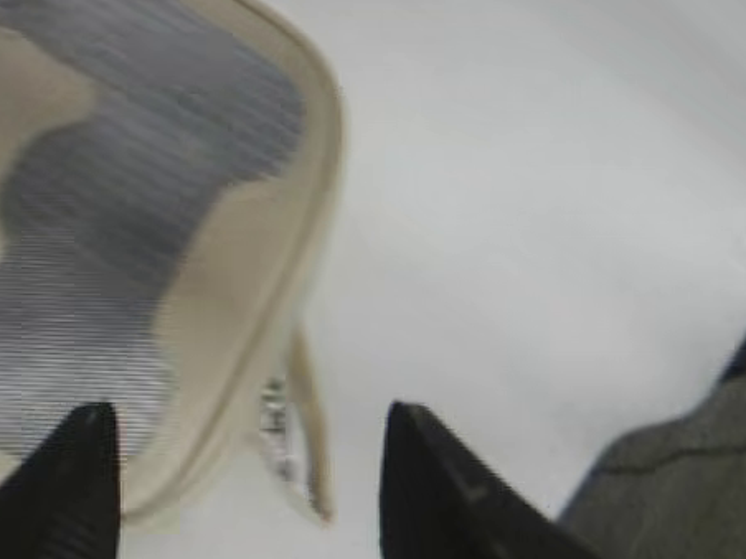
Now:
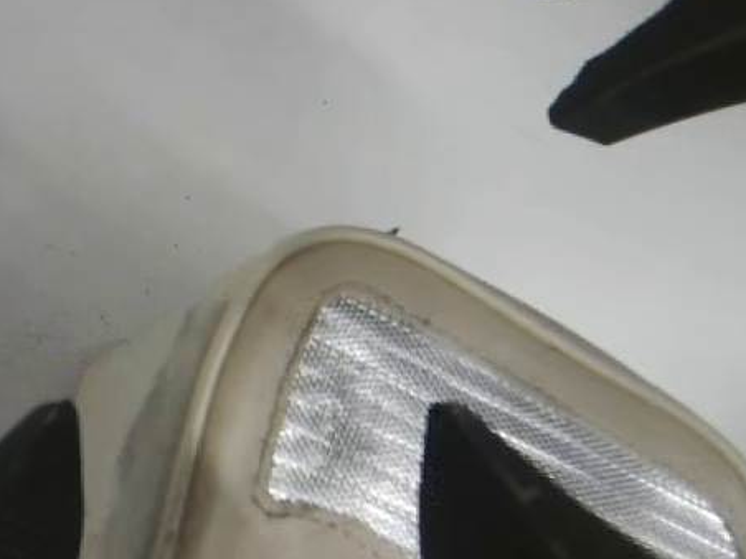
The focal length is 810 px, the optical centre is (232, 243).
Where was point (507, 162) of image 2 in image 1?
[403, 34]
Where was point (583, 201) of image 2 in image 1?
[471, 71]
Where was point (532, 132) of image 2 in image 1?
[431, 14]
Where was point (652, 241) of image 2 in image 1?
[535, 109]
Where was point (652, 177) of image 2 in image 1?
[545, 60]
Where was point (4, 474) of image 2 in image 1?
on the gripper
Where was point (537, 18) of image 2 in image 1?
out of view
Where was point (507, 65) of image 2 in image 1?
out of view
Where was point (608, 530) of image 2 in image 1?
on the gripper
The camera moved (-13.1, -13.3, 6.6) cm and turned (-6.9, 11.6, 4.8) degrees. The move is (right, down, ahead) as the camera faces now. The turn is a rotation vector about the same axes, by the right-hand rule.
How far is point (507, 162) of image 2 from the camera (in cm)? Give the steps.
Match in image 1: (403, 34)
Lens distortion: small
Corrected for the turn = (403, 34) rotated by (6.9, -11.6, -4.8) degrees = (217, -76)
Disparity in x = 217 - 507 = -290 px
Pixels from centre = 217 - 232 = -15 px
Depth = (focal length · move right - pixels from centre · move ahead) / disparity = (810 · (-13.1) - (-15) · 6.6) / (-290) = (-10611 - (-99)) / (-290) = -10512 / (-290) = 36.2 cm
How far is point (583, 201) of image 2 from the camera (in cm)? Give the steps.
Match in image 1: (471, 71)
Lens distortion: small
Corrected for the turn = (471, 71) rotated by (6.9, -11.6, -4.8) degrees = (287, -39)
Disparity in x = 287 - 583 = -296 px
Pixels from centre = 287 - 232 = 55 px
Depth = (focal length · move right - pixels from centre · move ahead) / disparity = (810 · (-13.1) - 55 · 6.6) / (-296) = (-10611 - 363) / (-296) = -10974 / (-296) = 37.1 cm
